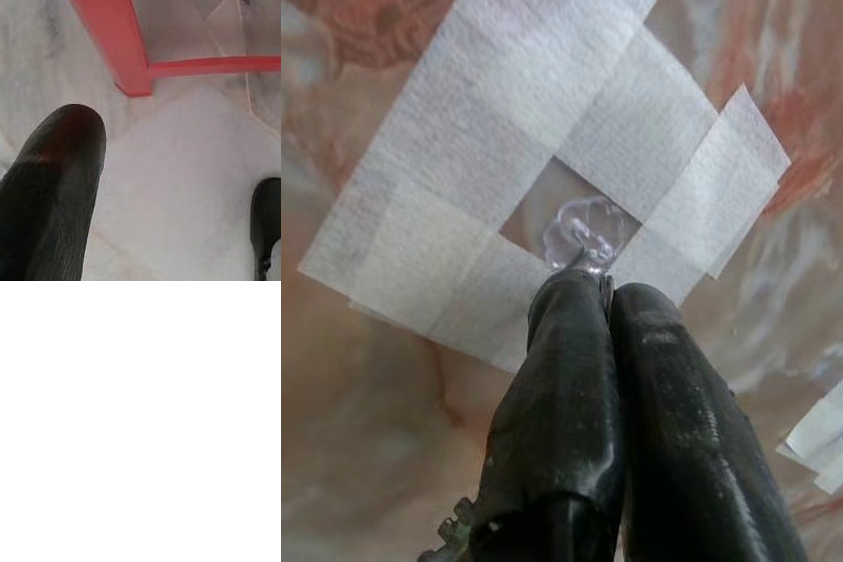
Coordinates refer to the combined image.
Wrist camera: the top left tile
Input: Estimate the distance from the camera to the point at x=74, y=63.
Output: 69.9 centimetres
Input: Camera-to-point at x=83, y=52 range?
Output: 69.6 centimetres
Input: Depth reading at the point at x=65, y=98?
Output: 70.0 centimetres
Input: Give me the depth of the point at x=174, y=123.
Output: 66.3 centimetres
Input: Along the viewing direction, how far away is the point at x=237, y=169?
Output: 64.1 centimetres
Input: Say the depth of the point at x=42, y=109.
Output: 70.7 centimetres
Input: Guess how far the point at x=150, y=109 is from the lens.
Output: 67.1 centimetres
